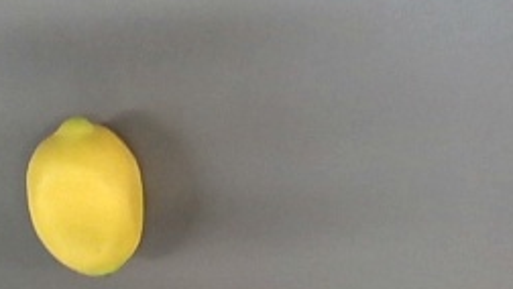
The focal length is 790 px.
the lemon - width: 0.060 m
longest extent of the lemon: 0.085 m
